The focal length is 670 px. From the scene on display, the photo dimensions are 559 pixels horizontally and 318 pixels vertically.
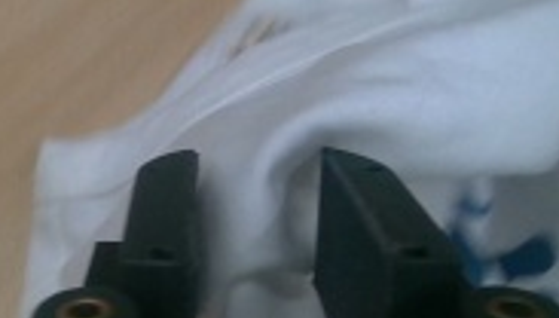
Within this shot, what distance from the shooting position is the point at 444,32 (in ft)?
0.482

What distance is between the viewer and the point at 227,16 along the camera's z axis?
22.1 cm

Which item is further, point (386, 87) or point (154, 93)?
point (154, 93)

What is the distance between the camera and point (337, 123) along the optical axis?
0.425ft

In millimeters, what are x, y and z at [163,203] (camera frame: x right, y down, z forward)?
(-16, 6, 92)

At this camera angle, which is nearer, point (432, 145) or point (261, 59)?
point (432, 145)

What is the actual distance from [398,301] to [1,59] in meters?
0.174

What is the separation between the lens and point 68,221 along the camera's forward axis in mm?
184

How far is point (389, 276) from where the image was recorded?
0.254ft

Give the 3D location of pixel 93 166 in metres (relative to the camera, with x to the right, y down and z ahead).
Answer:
(-0.056, 0.002, 0.192)

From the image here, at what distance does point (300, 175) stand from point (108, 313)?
0.219ft

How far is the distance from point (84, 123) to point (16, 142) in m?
0.021

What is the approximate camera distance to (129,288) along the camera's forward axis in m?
0.076

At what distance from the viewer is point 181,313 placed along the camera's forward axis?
0.077 metres

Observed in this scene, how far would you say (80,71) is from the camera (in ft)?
0.682

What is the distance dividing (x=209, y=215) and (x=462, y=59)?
0.063 meters

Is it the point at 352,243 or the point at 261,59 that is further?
the point at 261,59

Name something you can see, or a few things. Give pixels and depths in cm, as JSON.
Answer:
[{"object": "white T-shirt", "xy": [487, 62], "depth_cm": 14.5}]
